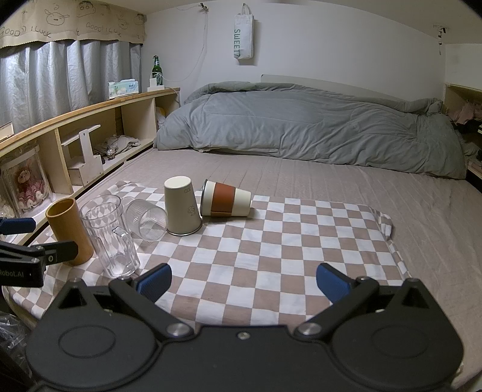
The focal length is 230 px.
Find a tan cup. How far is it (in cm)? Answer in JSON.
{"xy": [220, 199], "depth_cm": 46.8}
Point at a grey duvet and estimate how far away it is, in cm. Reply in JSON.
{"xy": [293, 121], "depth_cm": 105.6}
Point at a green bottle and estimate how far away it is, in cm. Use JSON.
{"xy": [156, 70], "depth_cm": 123.5}
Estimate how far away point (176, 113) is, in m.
1.101
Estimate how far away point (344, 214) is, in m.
0.515
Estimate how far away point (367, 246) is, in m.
0.415
